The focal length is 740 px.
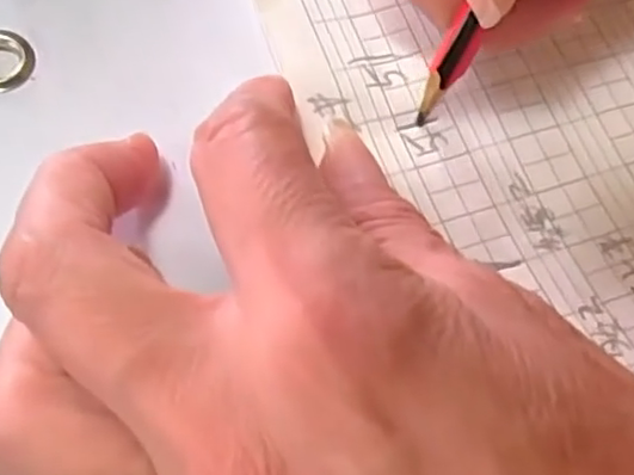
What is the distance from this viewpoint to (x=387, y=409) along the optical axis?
0.087 metres

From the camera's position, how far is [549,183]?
166 millimetres

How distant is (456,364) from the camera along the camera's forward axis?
9.0 cm

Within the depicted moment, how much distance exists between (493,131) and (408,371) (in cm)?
9.5

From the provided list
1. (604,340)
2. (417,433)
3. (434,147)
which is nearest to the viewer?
(417,433)

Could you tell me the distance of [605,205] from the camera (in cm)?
16.5

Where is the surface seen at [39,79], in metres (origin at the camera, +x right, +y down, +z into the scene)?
(-0.062, -0.035, 0.163)

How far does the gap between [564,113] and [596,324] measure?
0.169 feet

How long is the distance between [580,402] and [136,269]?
0.215 ft

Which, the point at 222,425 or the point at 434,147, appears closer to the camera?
the point at 222,425

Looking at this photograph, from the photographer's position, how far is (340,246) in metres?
0.096

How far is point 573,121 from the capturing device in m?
0.173

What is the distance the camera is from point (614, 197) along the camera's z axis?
0.544ft

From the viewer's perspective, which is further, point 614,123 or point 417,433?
point 614,123

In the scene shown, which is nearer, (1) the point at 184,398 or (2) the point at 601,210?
(1) the point at 184,398

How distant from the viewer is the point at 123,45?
0.561 feet

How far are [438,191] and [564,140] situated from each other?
33 millimetres

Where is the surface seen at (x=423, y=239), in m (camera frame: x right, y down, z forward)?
(0.019, 0.000, 0.130)

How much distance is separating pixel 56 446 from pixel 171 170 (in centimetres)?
7.1

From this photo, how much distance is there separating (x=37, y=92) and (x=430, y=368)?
116mm

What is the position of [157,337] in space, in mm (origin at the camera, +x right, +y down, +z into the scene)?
(-22, 14, 103)

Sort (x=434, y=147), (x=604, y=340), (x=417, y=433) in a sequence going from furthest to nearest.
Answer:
(x=434, y=147) → (x=604, y=340) → (x=417, y=433)

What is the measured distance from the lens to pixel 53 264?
0.351 feet
